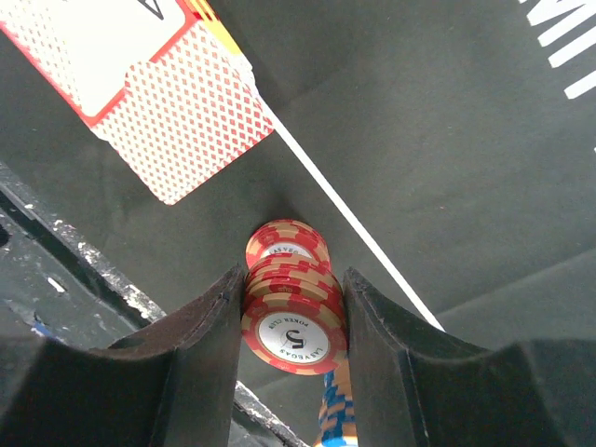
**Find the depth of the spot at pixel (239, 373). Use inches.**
Roughly 9.4 in.

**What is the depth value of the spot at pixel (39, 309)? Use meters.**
Roughly 0.247 m.

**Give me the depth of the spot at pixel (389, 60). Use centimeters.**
Roughly 13.7 cm.

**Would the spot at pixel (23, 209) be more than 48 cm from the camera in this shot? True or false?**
False.

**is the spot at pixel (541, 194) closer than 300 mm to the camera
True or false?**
True.

